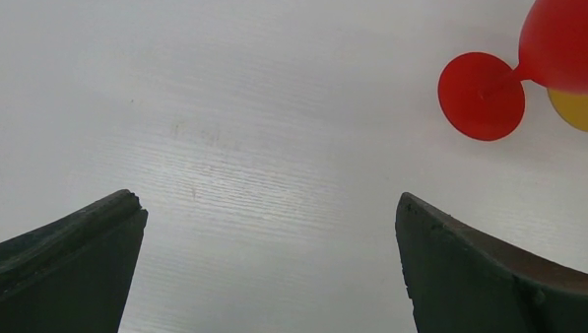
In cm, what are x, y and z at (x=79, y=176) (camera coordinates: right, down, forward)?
(-15.5, 0.7, 30.2)

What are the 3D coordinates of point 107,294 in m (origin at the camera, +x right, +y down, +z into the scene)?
(-0.053, 0.036, 0.120)

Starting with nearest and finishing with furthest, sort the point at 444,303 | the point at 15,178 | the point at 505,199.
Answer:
1. the point at 444,303
2. the point at 15,178
3. the point at 505,199

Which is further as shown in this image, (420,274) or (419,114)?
(419,114)

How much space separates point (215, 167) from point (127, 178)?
0.06m

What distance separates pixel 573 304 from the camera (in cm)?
5.9

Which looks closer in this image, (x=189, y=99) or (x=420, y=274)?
(x=420, y=274)

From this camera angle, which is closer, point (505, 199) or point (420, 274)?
point (420, 274)

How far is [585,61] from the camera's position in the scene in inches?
8.49

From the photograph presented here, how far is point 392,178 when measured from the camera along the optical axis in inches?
13.04

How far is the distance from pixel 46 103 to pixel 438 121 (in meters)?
0.30

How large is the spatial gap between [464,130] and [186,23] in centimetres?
23.7

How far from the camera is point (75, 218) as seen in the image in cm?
11.2

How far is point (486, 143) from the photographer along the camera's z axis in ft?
1.14

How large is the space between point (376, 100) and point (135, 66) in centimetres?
19.0

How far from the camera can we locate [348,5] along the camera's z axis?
35.2 centimetres

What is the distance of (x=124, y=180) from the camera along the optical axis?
30.6 centimetres

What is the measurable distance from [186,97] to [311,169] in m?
0.11

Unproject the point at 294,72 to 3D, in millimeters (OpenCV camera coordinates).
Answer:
(0, -75, 336)

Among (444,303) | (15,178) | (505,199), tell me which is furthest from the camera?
(505,199)

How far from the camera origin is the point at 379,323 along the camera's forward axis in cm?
31.1

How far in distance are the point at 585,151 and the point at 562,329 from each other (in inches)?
14.14

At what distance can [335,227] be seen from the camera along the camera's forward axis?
0.32 meters
